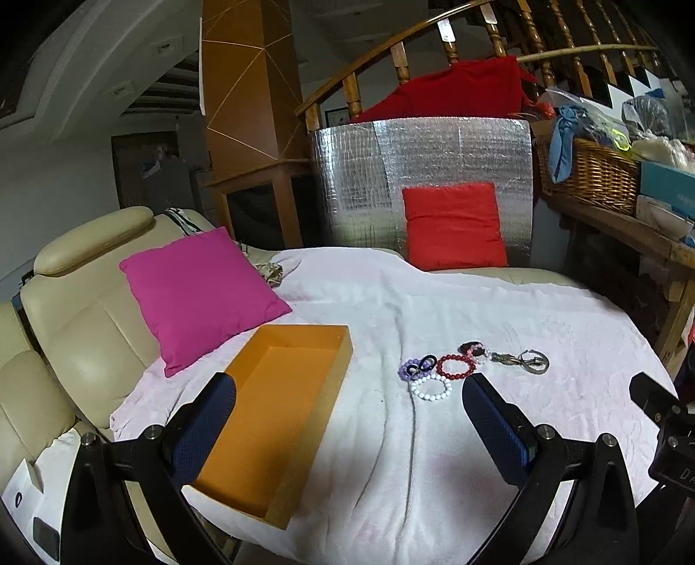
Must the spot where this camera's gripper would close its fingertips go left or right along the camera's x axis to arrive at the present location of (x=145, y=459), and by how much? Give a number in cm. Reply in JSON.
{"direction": "left", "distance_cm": 5.7}

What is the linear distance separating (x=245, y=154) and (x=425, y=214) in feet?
2.67

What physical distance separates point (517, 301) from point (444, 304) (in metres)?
0.20

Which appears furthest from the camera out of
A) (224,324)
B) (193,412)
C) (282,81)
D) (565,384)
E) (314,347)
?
(282,81)

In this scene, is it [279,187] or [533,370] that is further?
[279,187]

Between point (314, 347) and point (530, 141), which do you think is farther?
point (530, 141)

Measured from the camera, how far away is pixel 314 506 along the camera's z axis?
26.3cm

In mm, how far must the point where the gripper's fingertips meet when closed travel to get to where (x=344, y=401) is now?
315

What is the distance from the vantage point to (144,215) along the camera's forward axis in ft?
2.40

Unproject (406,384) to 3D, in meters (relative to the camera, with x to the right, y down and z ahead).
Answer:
(0.100, 0.145, 0.428)

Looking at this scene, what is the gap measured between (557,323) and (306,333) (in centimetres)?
57.1

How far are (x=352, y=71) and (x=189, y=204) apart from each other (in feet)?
13.18

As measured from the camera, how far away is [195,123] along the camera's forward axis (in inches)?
145.83

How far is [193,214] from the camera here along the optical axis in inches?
40.32

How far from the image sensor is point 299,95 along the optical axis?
3.537ft

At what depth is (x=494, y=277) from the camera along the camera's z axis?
30.48 inches

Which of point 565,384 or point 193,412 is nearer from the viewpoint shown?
point 193,412

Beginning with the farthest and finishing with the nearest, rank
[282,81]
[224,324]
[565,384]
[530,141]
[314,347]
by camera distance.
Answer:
[282,81]
[530,141]
[224,324]
[314,347]
[565,384]

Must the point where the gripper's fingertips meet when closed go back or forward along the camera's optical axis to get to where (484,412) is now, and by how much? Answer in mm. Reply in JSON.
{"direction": "back", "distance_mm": 47}

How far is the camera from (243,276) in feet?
2.33

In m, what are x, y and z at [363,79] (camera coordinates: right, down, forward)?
(0.275, -3.683, 3.357)

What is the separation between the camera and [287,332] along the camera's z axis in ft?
1.78

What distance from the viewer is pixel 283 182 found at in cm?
100.5

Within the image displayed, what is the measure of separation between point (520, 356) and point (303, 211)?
3.399 ft

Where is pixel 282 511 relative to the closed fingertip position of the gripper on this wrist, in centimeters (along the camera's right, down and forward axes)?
(-7.5, 21.2, 9.9)

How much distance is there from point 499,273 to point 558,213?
575 millimetres

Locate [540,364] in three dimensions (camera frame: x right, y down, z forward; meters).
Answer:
(0.355, 0.122, 0.387)
